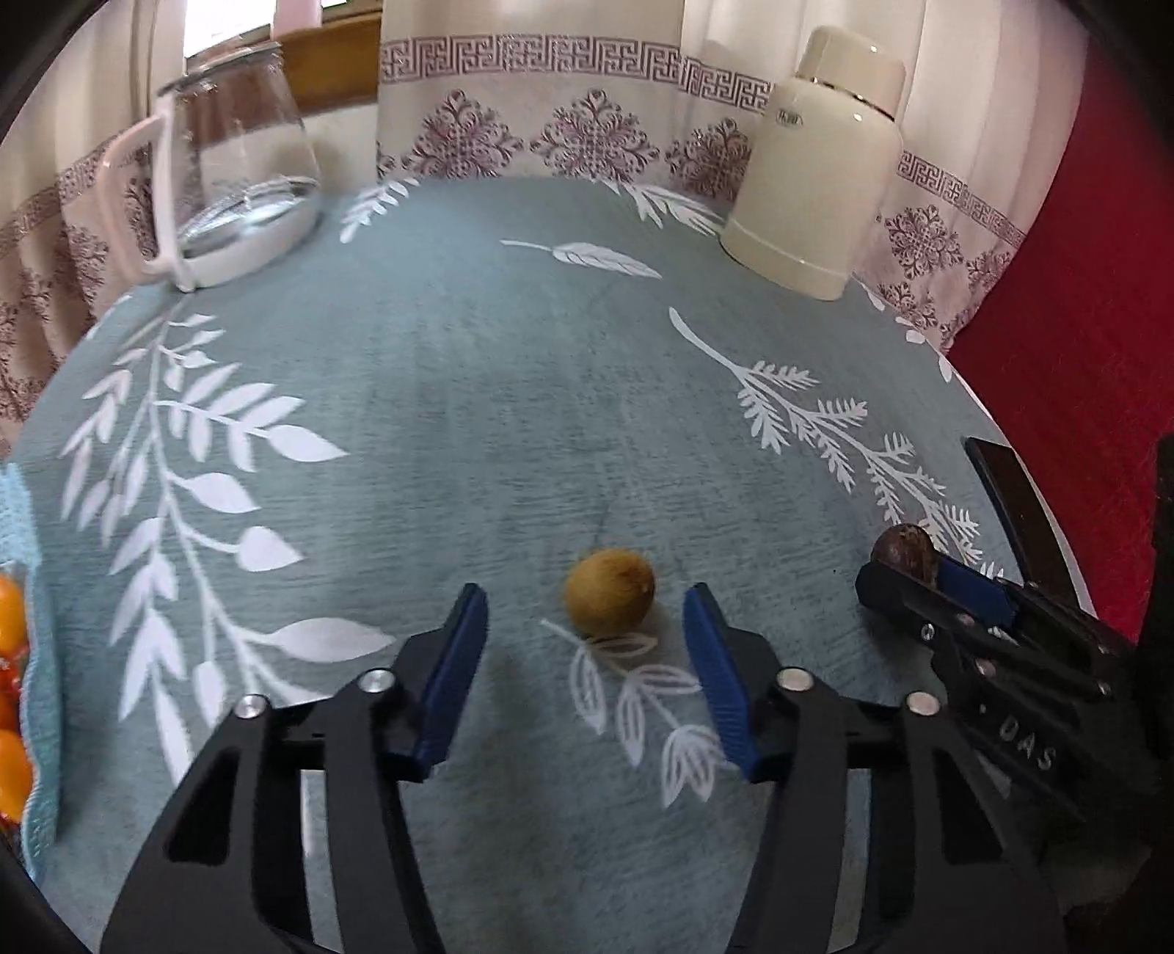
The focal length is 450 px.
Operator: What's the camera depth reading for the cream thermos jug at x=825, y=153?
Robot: 23.3 cm
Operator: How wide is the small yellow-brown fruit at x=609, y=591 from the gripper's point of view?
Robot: 2.6 cm
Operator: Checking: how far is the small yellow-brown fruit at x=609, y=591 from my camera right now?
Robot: 12.3 cm
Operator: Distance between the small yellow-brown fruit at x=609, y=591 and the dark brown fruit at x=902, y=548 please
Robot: 11.2 cm
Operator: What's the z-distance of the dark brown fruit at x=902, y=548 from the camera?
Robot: 13.5 cm
